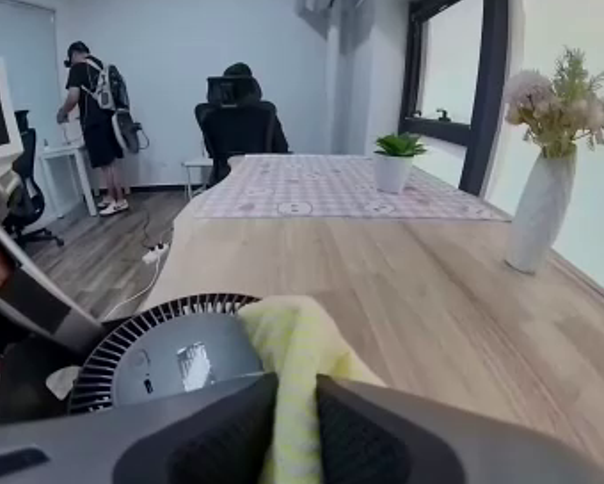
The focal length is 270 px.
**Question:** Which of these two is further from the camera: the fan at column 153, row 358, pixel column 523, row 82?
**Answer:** Pixel column 523, row 82.

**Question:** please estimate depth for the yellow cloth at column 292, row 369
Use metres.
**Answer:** 0.101 metres.

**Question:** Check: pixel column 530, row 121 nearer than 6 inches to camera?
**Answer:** No.

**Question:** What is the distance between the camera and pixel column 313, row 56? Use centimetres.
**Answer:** 261.7 centimetres.

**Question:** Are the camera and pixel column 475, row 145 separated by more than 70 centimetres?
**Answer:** Yes.

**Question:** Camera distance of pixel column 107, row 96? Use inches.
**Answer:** 90.8 inches.

